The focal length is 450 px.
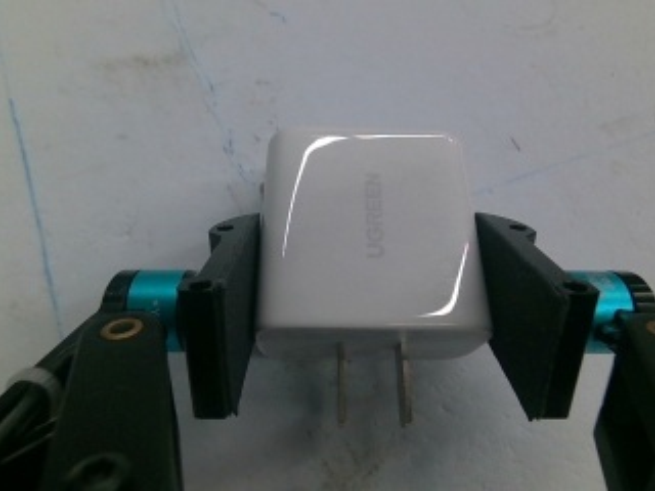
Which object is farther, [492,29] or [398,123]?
[492,29]

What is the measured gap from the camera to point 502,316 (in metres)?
0.085

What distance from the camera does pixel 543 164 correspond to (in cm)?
14.8

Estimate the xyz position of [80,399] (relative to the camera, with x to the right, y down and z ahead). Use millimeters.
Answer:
(-30, 19, 53)

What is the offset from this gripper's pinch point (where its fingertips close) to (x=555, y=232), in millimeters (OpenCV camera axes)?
(60, -12, 22)

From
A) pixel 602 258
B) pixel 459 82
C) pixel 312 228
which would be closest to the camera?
pixel 312 228

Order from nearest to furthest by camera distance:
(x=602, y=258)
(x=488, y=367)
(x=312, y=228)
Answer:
1. (x=312, y=228)
2. (x=488, y=367)
3. (x=602, y=258)

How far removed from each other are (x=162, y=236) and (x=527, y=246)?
0.087 metres

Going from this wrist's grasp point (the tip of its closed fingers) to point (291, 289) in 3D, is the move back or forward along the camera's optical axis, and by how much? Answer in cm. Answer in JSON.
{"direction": "back", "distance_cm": 2.8}

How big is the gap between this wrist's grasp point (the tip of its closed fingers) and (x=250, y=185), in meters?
0.042

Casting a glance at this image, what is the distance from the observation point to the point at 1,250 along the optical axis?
0.108m

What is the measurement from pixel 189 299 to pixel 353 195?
42 millimetres

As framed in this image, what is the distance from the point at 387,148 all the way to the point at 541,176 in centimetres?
7.1

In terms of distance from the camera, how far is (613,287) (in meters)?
0.078

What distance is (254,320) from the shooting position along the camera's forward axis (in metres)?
0.087

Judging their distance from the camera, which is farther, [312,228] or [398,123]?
[398,123]

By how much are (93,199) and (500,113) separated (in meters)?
0.133

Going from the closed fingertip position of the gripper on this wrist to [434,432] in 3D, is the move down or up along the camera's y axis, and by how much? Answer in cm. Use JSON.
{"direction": "down", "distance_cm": 3.6}

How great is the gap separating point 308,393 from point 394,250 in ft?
0.133

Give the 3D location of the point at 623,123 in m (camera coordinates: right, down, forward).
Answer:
(0.109, -0.045, 0.163)

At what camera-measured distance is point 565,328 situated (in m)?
0.069

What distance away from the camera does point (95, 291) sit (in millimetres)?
107

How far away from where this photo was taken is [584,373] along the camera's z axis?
0.334 ft

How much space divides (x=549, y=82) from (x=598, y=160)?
0.121 ft

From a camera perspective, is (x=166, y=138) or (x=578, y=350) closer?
(x=578, y=350)

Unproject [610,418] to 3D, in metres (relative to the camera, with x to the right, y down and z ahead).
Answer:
(0.045, 0.027, 0.070)

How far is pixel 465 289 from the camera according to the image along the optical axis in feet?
0.287
